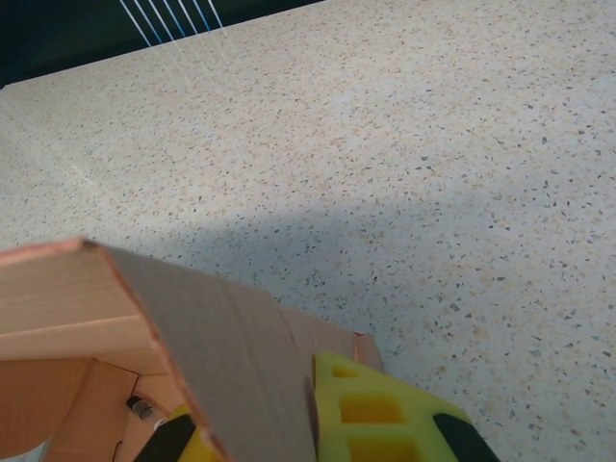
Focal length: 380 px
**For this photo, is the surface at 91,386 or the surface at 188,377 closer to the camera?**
The surface at 188,377.

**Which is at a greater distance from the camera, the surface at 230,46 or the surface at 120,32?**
The surface at 120,32.

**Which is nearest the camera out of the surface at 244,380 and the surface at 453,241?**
The surface at 244,380.

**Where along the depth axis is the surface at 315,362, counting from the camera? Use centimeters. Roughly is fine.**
8 cm.

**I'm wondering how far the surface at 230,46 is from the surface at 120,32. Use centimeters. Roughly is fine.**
20 cm.

